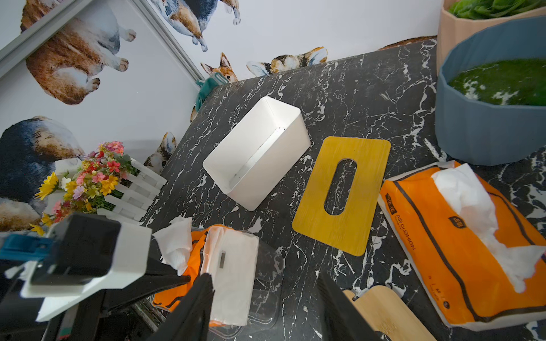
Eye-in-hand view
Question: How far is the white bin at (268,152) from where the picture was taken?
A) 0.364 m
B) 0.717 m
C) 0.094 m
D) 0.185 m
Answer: A

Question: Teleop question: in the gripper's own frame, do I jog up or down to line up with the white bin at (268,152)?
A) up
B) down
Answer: B

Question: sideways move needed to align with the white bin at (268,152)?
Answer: right by 0.003 m

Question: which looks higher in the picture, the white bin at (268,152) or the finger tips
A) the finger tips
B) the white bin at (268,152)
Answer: B

